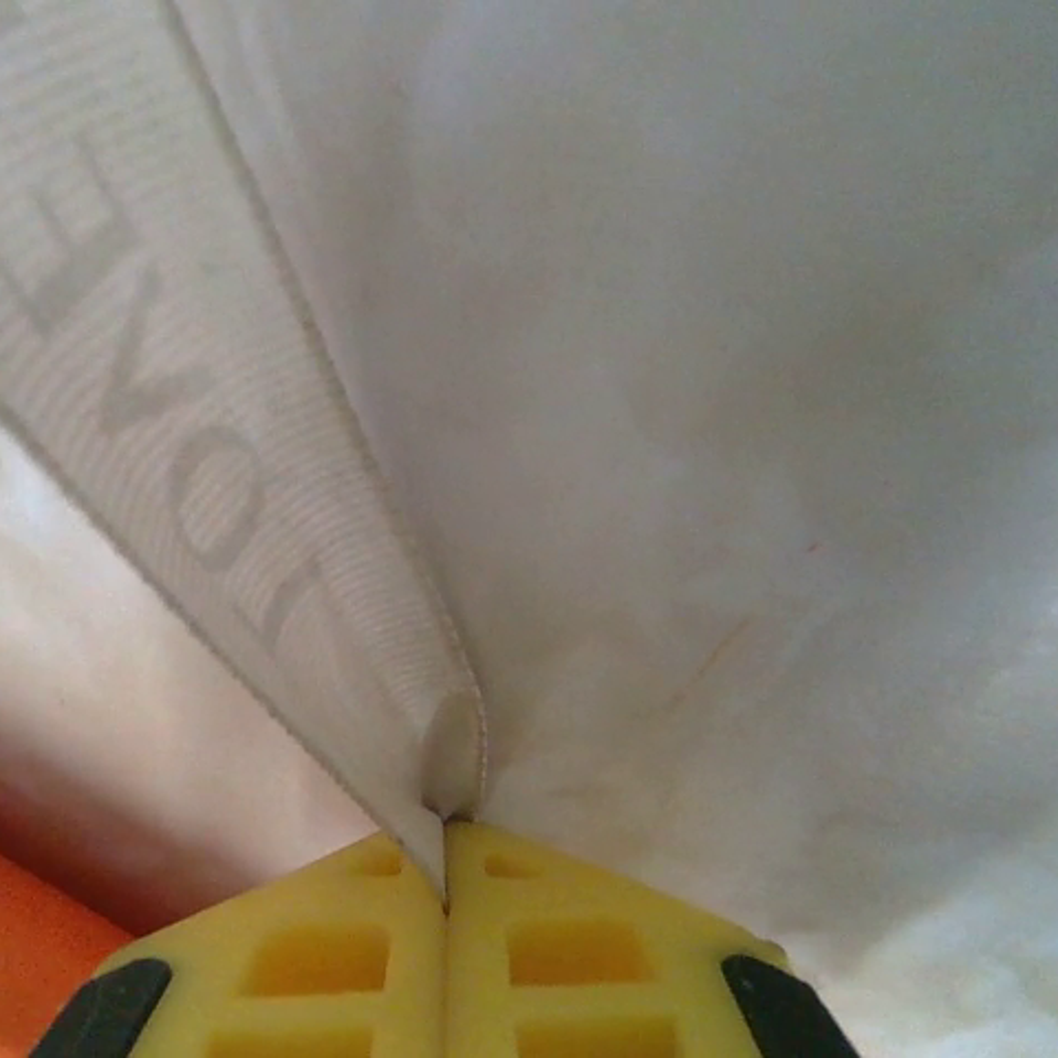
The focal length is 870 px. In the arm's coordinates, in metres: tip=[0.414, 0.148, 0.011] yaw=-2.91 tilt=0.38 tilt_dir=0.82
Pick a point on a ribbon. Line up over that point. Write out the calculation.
Ribbon: at (170, 441)
Spot straight below the gripper: (446, 848)
Gap right in the picture ≈ -0.016 m
Gap up in the picture ≈ 0.055 m
Picture right, in the arm's axes = (cos(yaw), sin(yaw)) = (cos(-2.91), sin(-2.91)) = (-0.973, -0.230)
Picture up, in the arm's axes = (-sin(yaw), cos(yaw)) = (0.230, -0.973)
Move = gap right × picture right + gap up × picture up = -0.016 × (-0.973, -0.230) + 0.055 × (0.230, -0.973) = (0.028, -0.050) m
Target = tip + move = (0.414, 0.148) + (0.028, -0.050) = (0.442, 0.098) m
Distance to move = √(0.028² + (-0.050)²) = 0.057 m
Lined up before the move (within 0.02 m)? 0.057 ≥ 0.02, so no
